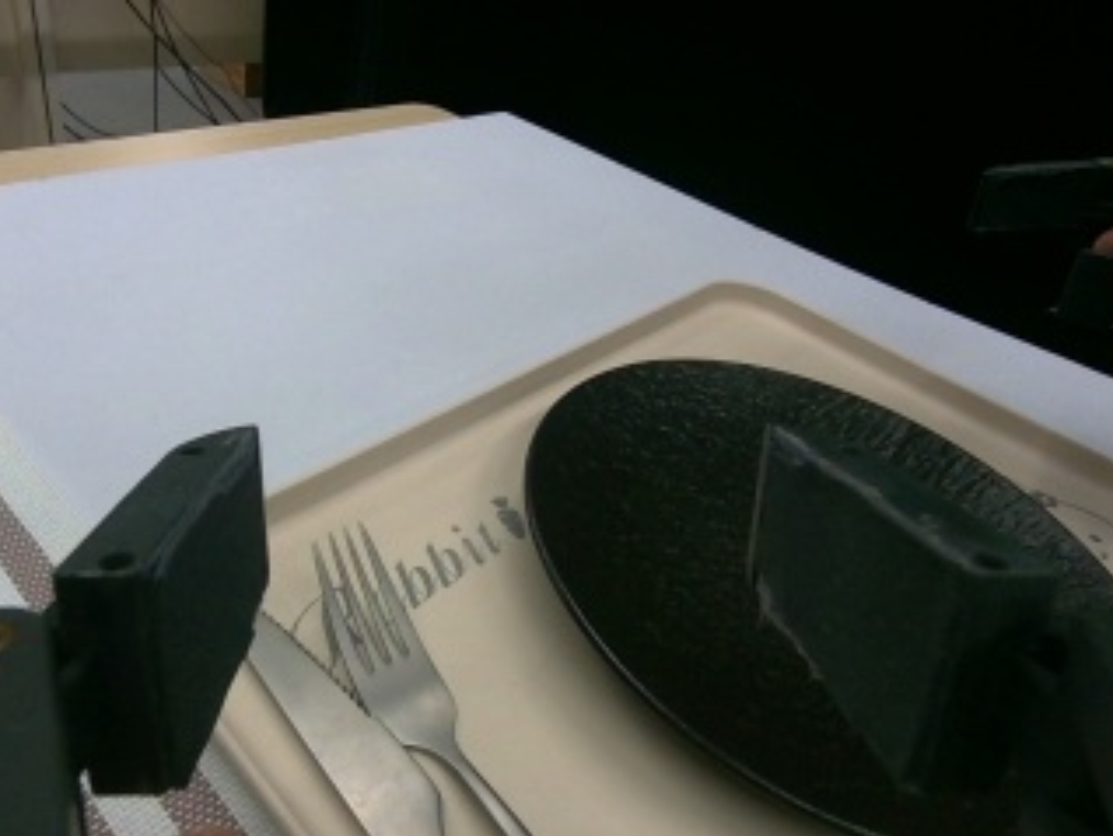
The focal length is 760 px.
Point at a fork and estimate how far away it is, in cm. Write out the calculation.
Position in the image: (372, 634)
Opposite edges: (375, 715), (443, 679)
Size in the image = √((443 - 375)² + (715 - 679)²) = 77 px
True size ≈ 2.2 cm
Distance = focal length · true size / size in the image = 760 · 2.2 / 77 = 21.7 cm
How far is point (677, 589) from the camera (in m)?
0.244
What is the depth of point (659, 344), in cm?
39.4
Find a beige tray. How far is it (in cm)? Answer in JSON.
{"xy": [593, 771], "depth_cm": 20.4}
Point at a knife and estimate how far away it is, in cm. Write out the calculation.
Position in the image: (383, 785)
Opposite edges: (313, 753), (366, 713)
Size in the image = √((366 - 313)² + (753 - 713)²) = 66 px
True size ≈ 1.7 cm
Distance = focal length · true size / size in the image = 760 · 1.7 / 66 = 19.6 cm
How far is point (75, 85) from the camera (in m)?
1.578
